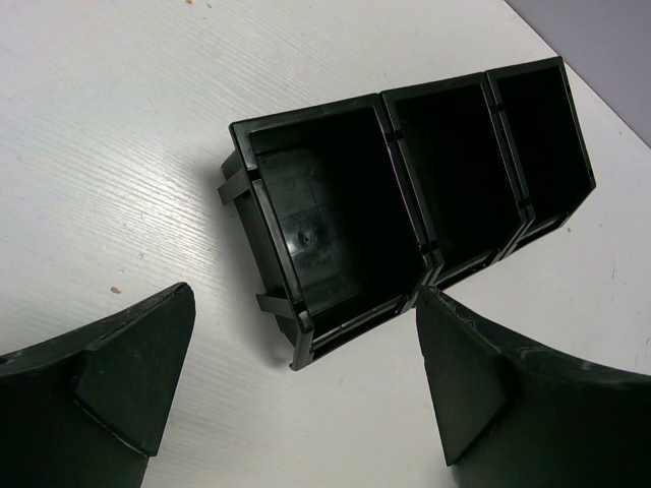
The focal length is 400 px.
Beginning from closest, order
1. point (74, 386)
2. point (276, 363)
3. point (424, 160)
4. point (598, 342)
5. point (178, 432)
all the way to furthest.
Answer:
1. point (74, 386)
2. point (178, 432)
3. point (276, 363)
4. point (424, 160)
5. point (598, 342)

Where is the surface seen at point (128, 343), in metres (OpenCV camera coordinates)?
(-0.047, 0.024, 0.099)

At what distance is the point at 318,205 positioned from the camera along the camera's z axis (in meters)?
0.36

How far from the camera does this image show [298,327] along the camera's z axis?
0.849 ft

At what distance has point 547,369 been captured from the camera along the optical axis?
0.07 meters

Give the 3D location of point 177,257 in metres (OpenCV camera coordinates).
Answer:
(-0.106, 0.007, 0.301)

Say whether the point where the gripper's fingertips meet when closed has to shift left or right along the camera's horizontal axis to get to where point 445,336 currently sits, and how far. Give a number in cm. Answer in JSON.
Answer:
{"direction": "right", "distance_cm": 4.1}

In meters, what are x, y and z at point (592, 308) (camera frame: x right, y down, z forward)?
(0.367, 0.081, 0.528)

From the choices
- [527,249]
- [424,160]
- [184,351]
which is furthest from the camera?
[527,249]

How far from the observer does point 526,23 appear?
509 millimetres

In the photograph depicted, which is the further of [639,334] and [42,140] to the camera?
[639,334]

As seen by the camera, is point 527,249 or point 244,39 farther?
point 527,249

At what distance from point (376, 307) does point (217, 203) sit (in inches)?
6.02

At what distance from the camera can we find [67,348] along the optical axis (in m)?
0.09

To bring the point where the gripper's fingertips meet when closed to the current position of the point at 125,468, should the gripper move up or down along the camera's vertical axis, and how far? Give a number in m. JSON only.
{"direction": "down", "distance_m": 0.038}

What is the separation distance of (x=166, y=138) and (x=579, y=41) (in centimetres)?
52.9

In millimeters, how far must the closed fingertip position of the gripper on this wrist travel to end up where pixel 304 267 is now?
197

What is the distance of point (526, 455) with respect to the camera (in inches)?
2.81

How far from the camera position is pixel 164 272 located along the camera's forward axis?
29.6cm

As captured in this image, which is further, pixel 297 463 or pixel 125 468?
pixel 297 463

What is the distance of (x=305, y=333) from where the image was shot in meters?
0.26

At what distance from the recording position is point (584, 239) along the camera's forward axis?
1.743 ft

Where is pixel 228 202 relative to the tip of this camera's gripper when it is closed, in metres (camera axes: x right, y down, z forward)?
(-0.063, -0.051, 0.156)

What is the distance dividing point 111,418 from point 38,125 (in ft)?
0.84

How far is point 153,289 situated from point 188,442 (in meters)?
0.12

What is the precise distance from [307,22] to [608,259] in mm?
508

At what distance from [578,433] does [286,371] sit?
293 millimetres
